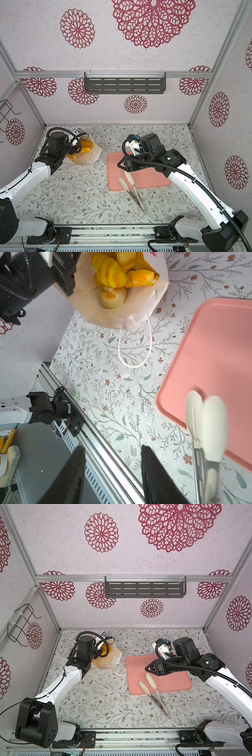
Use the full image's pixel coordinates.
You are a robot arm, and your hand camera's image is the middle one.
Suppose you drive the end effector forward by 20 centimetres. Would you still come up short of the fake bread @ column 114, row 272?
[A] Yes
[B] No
[A]
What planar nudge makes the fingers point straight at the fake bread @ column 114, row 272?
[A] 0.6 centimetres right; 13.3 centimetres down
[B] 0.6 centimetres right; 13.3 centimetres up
[B]
